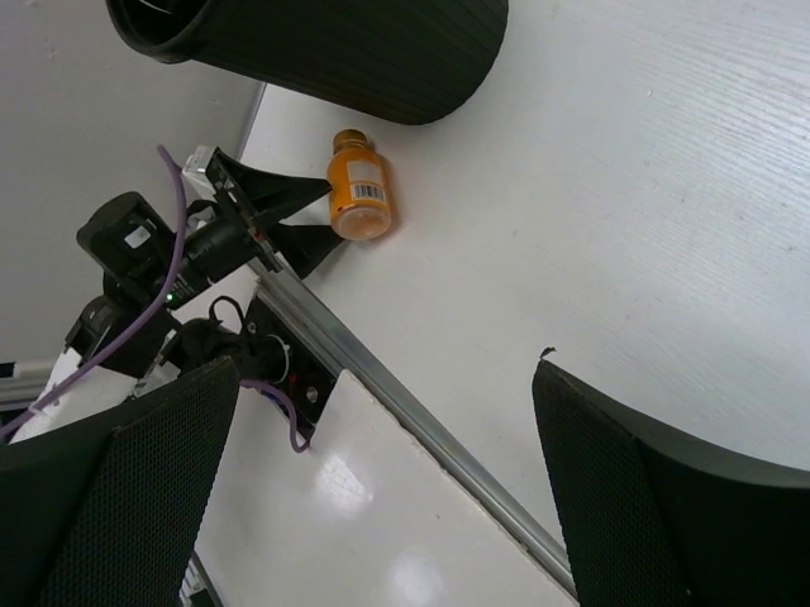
To bring the tool in line with the short orange bottle, nudge it left.
Projected onto the approach axis, the distance from the fingertips to the short orange bottle comes to 31.4 cm.
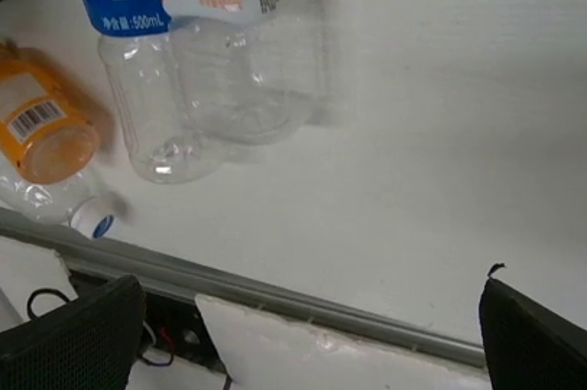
To bring the tool in line with the orange bottle, nudge it left.
Projected onto the approach axis, the distance from the fingertips to the orange bottle comes to 23.3 cm.
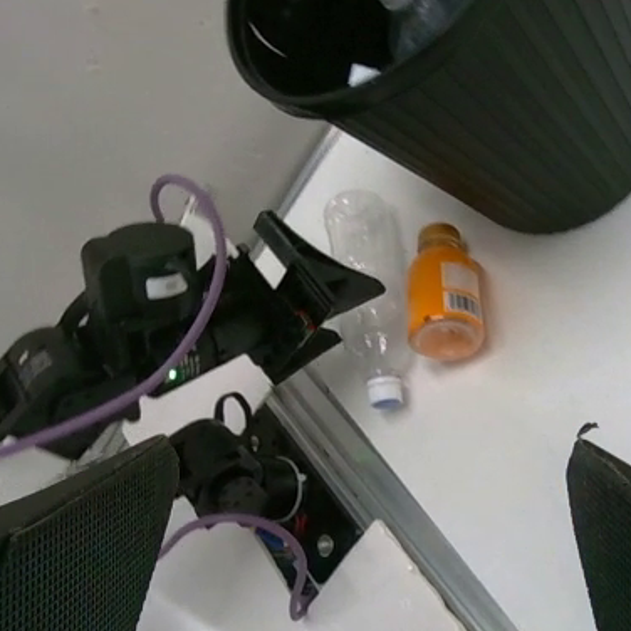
To bring the tool in line with the short orange bottle, nudge it right.
Projected onto the approach axis, the distance from the fingertips to the white cap at (385, 390) comes to 27.5 cm.
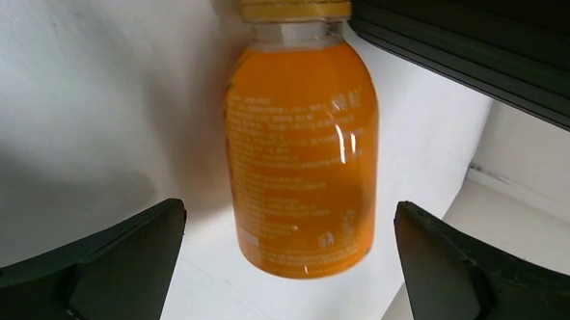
Projected onto the approach axis, the distance from the fingertips to the orange bottle comes to 1.7 cm.
